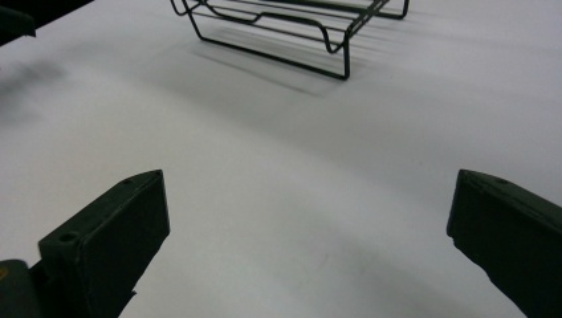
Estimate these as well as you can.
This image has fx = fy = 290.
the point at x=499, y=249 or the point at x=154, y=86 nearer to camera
The point at x=499, y=249
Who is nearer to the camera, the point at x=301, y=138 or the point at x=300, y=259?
The point at x=300, y=259
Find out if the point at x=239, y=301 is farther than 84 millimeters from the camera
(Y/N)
Y
